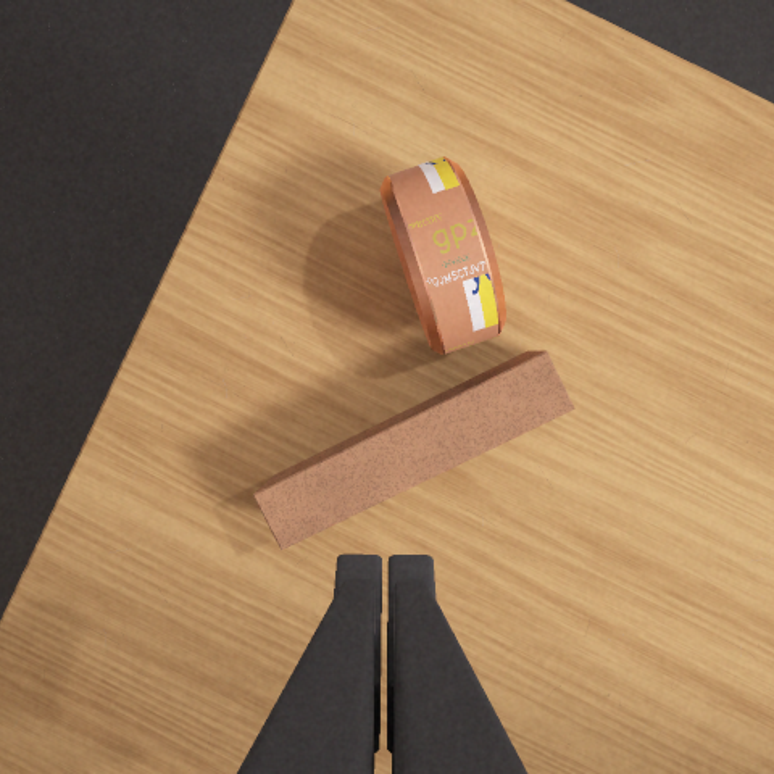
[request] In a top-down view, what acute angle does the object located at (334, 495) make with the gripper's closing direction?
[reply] ~27°
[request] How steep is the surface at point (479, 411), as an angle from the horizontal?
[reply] ~0°
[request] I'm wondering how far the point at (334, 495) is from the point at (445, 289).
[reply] ~4.3 inches
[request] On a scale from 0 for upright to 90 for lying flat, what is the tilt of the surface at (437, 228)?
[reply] ~80°
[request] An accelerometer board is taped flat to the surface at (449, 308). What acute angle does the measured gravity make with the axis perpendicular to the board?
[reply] ~36°
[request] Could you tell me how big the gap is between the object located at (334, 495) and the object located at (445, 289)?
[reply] ~0.6 inches
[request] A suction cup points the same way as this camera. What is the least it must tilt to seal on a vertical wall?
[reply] ~86°
